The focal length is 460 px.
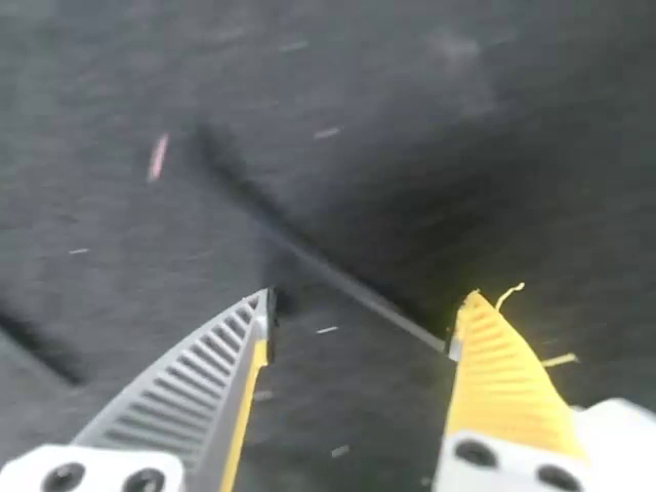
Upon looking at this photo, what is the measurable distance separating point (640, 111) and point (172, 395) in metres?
0.11

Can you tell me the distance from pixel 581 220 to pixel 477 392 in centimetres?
4.8

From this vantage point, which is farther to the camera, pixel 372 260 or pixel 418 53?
pixel 372 260

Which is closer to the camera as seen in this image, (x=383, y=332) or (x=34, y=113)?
(x=34, y=113)

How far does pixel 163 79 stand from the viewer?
0.09 metres

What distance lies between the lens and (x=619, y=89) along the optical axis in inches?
3.59

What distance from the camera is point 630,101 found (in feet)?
0.30

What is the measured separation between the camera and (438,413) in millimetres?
145

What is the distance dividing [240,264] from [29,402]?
9.1cm

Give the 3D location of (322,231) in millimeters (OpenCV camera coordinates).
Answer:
(2, -2, 110)

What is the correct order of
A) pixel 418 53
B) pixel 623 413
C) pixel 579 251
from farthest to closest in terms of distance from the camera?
pixel 623 413
pixel 579 251
pixel 418 53

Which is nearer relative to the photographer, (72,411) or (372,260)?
(372,260)

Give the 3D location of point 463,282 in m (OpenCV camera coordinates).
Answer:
(0.037, 0.011, 0.117)

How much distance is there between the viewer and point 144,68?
9.0cm

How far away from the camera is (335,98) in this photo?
0.09 m

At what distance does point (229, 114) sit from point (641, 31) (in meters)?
0.08

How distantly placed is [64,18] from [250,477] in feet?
0.50

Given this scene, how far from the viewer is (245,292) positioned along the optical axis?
4.76 inches

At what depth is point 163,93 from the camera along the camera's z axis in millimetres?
93

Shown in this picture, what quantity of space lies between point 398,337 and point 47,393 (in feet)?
0.36

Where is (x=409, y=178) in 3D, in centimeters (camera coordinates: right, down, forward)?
(2.1, -1.3, 10.2)

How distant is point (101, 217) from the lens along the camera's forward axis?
10.9cm

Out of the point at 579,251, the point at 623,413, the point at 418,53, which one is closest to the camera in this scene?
the point at 418,53
